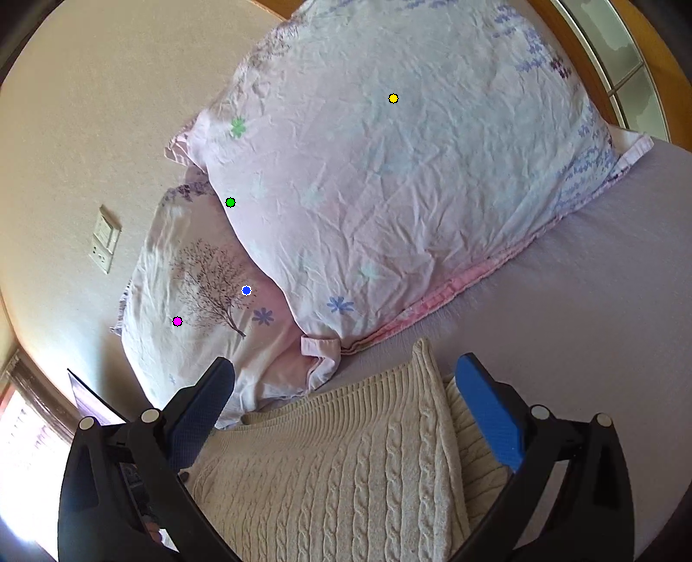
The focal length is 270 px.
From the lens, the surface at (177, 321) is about 0.312 m away.
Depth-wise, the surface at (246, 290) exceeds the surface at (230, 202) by 0.053 m.
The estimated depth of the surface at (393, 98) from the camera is 0.146 m.
